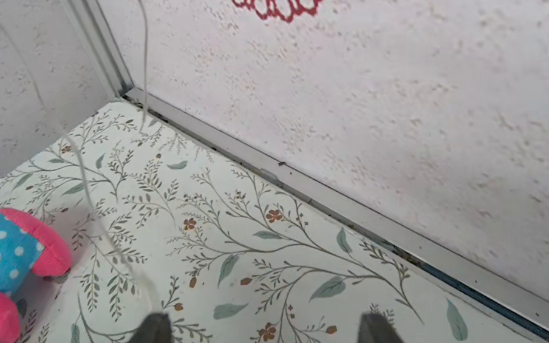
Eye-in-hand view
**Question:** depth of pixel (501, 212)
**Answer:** 339 mm

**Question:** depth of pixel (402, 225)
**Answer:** 427 mm

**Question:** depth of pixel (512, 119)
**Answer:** 281 mm

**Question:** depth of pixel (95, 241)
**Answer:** 465 mm

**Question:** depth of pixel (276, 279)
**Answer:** 391 mm

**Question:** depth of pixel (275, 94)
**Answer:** 440 mm

